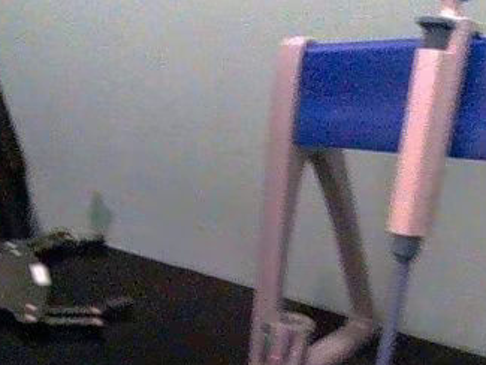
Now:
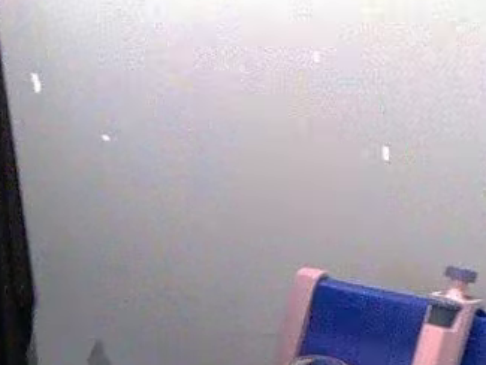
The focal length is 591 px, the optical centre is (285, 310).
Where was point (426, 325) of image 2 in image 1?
[421, 50]
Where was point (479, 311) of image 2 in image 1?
[475, 34]
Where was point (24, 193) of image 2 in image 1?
out of view
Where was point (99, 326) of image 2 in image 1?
[93, 178]
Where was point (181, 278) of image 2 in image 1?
[167, 106]
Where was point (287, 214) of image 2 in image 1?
[267, 5]
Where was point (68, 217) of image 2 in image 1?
[39, 66]
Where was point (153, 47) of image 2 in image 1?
out of view
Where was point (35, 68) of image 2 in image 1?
out of view
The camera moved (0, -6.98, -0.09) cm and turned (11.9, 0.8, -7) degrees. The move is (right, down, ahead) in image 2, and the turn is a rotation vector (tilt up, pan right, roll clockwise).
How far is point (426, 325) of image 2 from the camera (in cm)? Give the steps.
Match in image 1: (421, 50)
Lens distortion: small
Without the rotation = (421, 50) rotated by (-11.9, -0.8, 7) degrees = (426, 203)
Parallax in y = 203 - 325 = -122 px
Pixels from centre = 203 - 310 = -107 px
Depth = (focal length × move down - pixels from centre × move ahead) / parallax = (591 × (-6.98) - (-107) × (-0.09)) / (-122) = (-4125.18 - 9.63) / (-122) = -4134.81 / (-122) = 33.9 cm
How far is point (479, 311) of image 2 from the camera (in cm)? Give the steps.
Match in image 1: (475, 34)
Lens distortion: small
Without the rotation = (475, 34) rotated by (-11.9, -0.8, 7) degrees = (477, 195)
Parallax in y = 195 - 311 = -116 px
Pixels from centre = 195 - 310 = -115 px
Depth = (focal length × move down - pixels from centre × move ahead) / parallax = (591 × (-6.98) - (-115) × (-0.09)) / (-116) = (-4125.18 - 10.35) / (-116) = -4135.53 / (-116) = 35.7 cm
